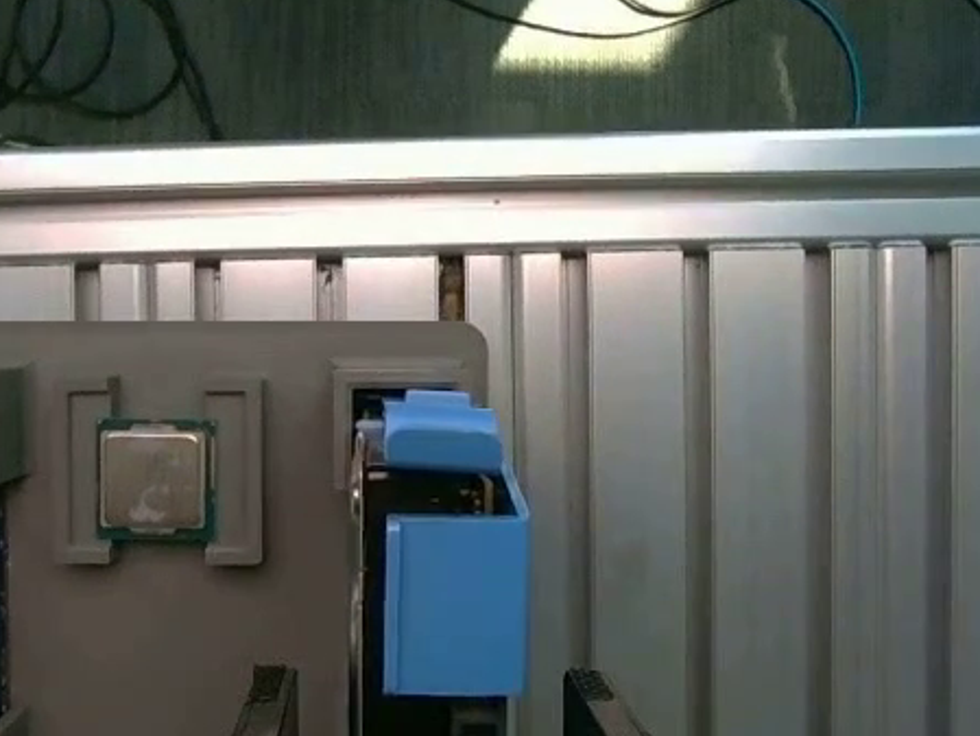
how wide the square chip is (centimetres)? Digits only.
3.5
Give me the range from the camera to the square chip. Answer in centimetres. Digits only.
26.4
